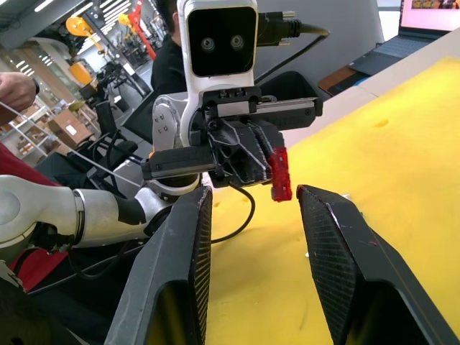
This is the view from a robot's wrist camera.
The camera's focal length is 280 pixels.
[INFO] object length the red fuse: 0.9 inches
